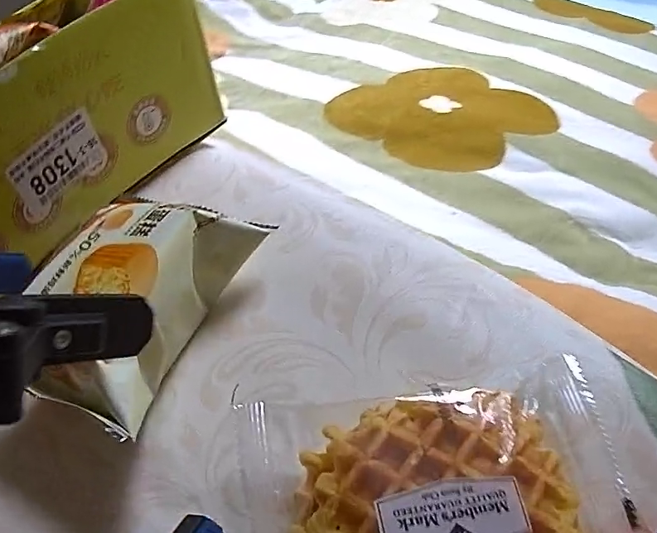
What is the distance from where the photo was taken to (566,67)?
697 mm

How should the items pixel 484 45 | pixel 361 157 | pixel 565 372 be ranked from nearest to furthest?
pixel 565 372
pixel 361 157
pixel 484 45

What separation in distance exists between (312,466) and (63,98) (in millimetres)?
228

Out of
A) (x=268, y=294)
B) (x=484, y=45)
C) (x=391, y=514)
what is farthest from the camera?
(x=484, y=45)

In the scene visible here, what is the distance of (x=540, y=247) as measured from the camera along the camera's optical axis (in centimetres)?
45.3

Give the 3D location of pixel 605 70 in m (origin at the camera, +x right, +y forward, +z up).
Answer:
(0.410, 0.678, 0.336)

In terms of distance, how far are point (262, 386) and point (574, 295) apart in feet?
0.930

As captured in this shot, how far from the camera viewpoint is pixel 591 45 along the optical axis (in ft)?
2.419

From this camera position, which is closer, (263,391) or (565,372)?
(565,372)

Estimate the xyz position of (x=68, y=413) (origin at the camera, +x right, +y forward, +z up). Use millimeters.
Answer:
(-125, 208, -60)

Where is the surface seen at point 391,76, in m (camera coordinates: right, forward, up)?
(0.082, 0.732, 0.292)

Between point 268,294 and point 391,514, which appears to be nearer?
point 391,514

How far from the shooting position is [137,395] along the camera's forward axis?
174mm

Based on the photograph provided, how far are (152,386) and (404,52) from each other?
2.468 feet

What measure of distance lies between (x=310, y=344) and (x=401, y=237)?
0.233ft

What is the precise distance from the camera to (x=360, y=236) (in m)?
0.244

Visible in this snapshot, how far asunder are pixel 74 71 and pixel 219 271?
14.7cm

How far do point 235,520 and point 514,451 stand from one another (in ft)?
0.322

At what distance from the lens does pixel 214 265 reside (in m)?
0.212

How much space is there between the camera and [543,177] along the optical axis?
52.9cm

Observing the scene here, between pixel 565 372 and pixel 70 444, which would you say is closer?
pixel 565 372

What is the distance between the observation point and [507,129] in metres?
0.596

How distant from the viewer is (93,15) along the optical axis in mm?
228
